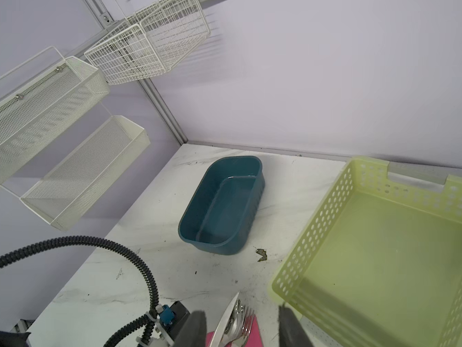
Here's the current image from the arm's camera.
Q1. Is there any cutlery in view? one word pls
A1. Yes

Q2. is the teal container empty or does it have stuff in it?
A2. The teal container looks empty.

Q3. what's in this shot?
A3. A gripper holds over a white marbled surface with some cutlery on something pink, a teal container, a light green basket and white wire racks on the left.

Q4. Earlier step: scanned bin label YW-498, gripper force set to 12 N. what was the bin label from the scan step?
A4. The scanned bin label was YW-498.

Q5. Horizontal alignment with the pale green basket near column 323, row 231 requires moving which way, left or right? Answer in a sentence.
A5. The pale green basket near column 323, row 231 lies to the gripper's right.

